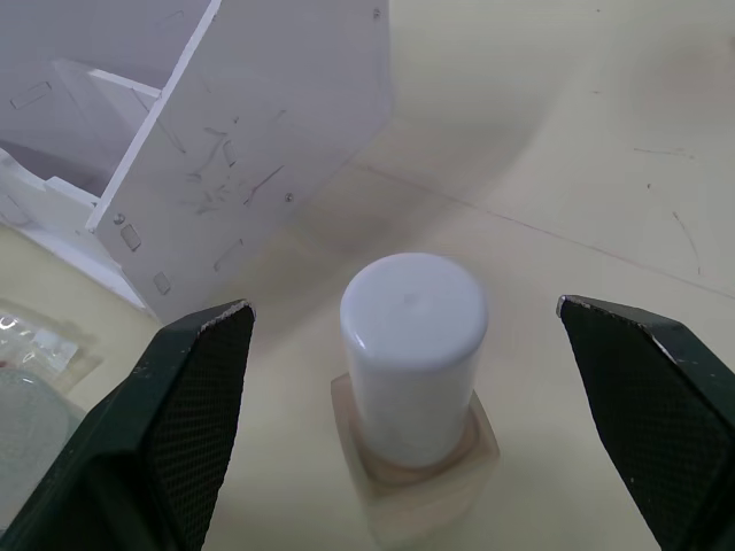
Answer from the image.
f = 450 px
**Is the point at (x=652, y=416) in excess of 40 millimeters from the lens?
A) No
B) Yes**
B

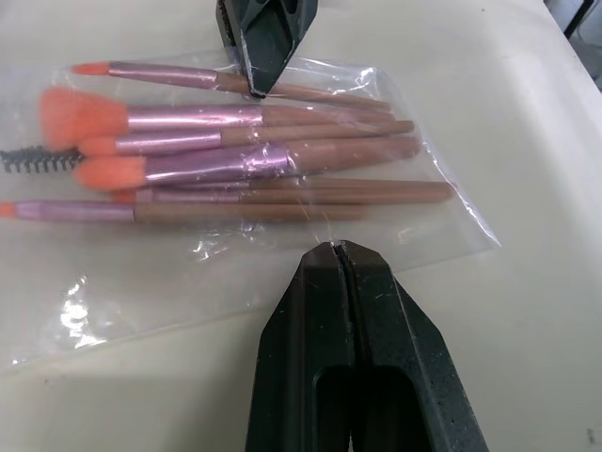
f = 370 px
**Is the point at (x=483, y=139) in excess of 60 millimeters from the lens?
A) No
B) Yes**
B

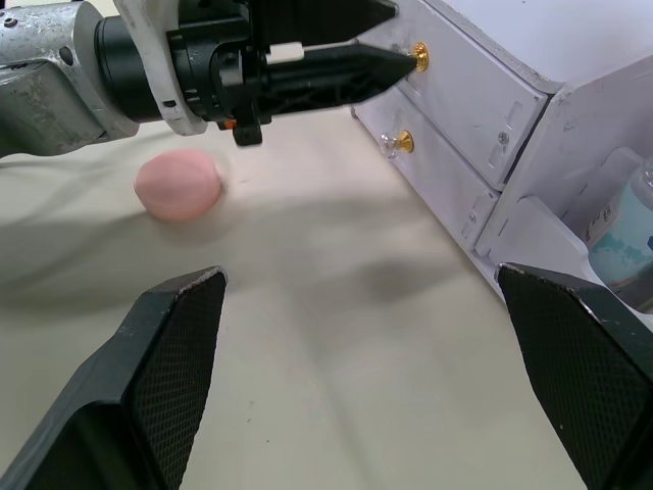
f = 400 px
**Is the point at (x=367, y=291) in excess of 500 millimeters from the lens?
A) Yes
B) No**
B

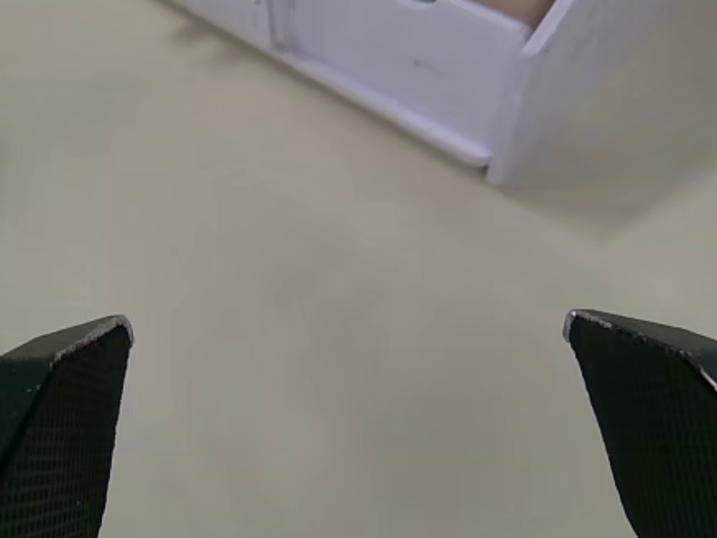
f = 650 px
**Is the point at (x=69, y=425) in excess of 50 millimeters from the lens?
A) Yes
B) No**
A

